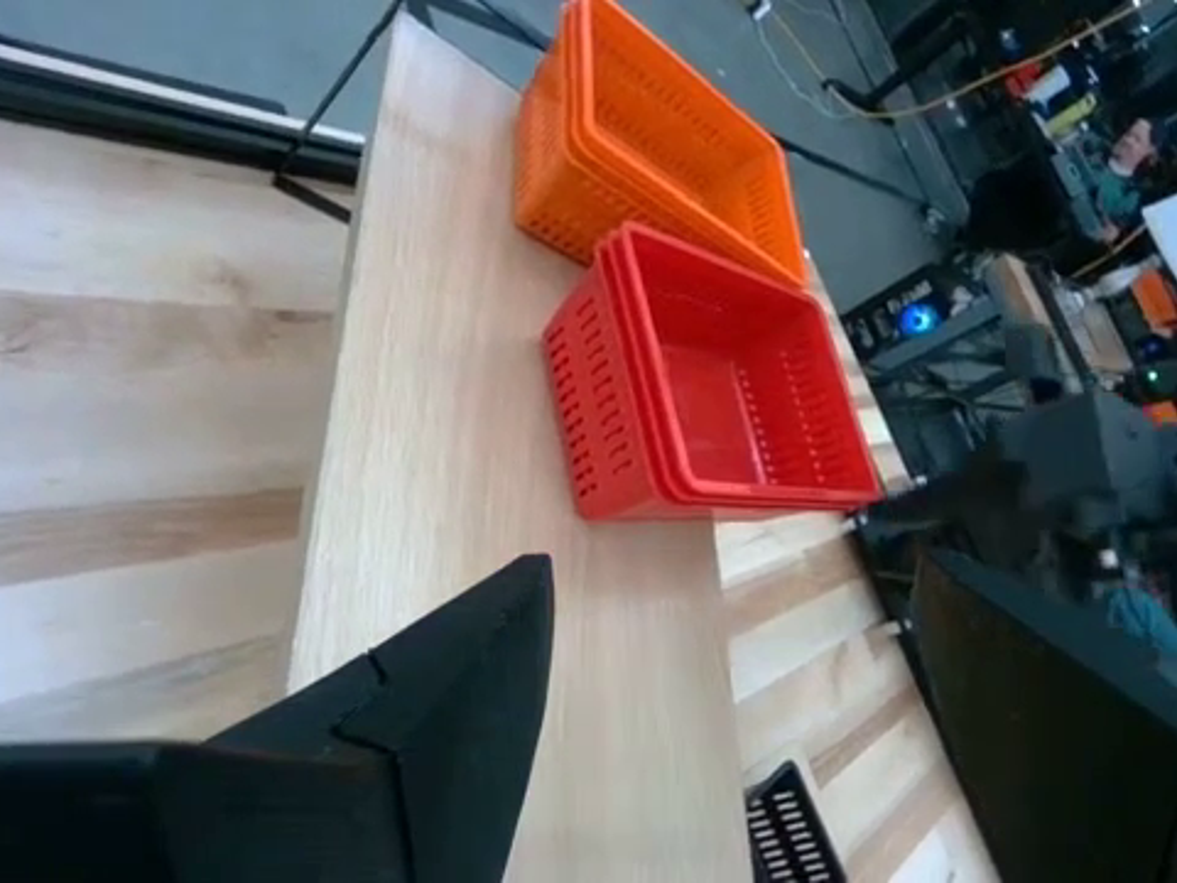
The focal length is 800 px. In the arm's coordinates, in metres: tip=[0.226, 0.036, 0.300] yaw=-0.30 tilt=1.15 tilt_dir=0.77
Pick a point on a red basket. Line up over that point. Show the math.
Red basket: at (709, 425)
Going straight down, the gripper lands at: (66, 820)
Gap right in the image ≈ 0.179 m
Gap up in the image ≈ 0.188 m
Image right, in the arm's axes = (cos(yaw), sin(yaw)) = (cos(-0.30), sin(-0.30)) = (0.955, -0.296)
Image up, in the arm's axes = (-sin(yaw), cos(yaw)) = (0.296, 0.955)
Move = gap right * image right + gap up * image up = 0.179 * (0.955, -0.296) + 0.188 * (0.296, 0.955) = (0.227, 0.127) m
Target = tip + move = (0.226, 0.036) + (0.227, 0.127) = (0.453, 0.163) m
Length of the move = sqrt(0.227^2 + 0.127^2) = 0.260 m
Already lined up (within 0.02 m)? 0.260 >= 0.02, so no
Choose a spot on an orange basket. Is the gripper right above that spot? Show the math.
Orange basket: at (648, 111)
Going straight down, the gripper lands at: (66, 820)
Gap right in the image ≈ 0.109 m
Gap up in the image ≈ 0.356 m
Image right, in the arm's axes = (cos(yaw), sin(yaw)) = (cos(-0.30), sin(-0.30)) = (0.955, -0.296)
Image up, in the arm's axes = (-sin(yaw), cos(yaw)) = (0.296, 0.955)
Move = gap right * image right + gap up * image up = 0.109 * (0.955, -0.296) + 0.356 * (0.296, 0.955) = (0.209, 0.308) m
Target = tip + move = (0.226, 0.036) + (0.209, 0.308) = (0.435, 0.344) m
Length of the move = sqrt(0.209^2 + 0.308^2) = 0.372 m
Lined up (within 0.02 m)? 0.372 >= 0.02, so no
